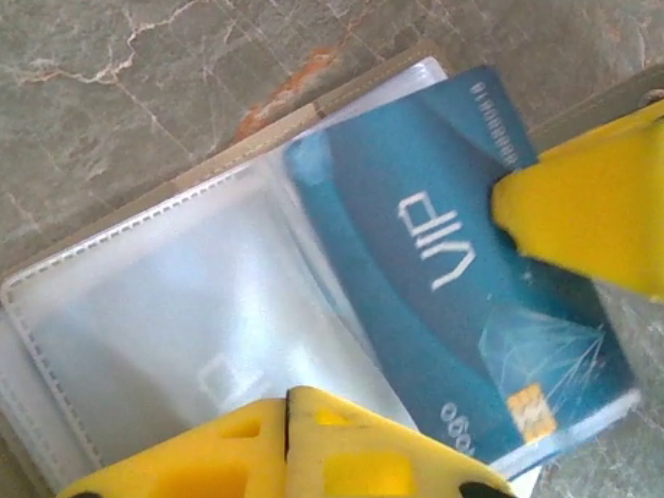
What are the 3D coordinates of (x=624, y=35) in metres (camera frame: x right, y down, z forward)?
(0.141, -0.103, 0.277)

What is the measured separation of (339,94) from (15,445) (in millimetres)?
106

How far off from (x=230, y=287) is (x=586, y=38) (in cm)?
21.8

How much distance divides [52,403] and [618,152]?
0.353 feet

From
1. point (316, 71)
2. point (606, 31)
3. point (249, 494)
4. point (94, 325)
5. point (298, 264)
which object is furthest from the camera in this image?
point (606, 31)

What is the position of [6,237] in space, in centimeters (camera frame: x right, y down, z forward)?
(-5.3, -0.2, 8.9)

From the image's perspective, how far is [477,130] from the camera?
5.27 inches

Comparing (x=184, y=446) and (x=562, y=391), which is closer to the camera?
(x=184, y=446)

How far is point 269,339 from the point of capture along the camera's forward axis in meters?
0.11

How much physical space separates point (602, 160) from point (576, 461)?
96mm

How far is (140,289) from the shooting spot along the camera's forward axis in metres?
0.10

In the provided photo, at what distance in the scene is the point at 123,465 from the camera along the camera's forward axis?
0.07m

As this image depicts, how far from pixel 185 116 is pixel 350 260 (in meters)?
0.05

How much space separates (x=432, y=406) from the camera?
0.12 m

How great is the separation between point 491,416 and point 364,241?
0.151 ft

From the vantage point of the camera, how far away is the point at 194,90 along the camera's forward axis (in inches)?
4.64

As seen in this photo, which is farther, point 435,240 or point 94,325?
point 435,240

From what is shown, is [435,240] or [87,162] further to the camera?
[435,240]

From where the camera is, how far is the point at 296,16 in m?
0.14

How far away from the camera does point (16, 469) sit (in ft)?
0.27

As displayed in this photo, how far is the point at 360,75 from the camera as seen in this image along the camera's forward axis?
152mm

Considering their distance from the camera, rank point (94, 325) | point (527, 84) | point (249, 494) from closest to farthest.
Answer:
point (249, 494)
point (94, 325)
point (527, 84)

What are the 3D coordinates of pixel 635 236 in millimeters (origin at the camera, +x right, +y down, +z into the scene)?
(56, -3, 109)
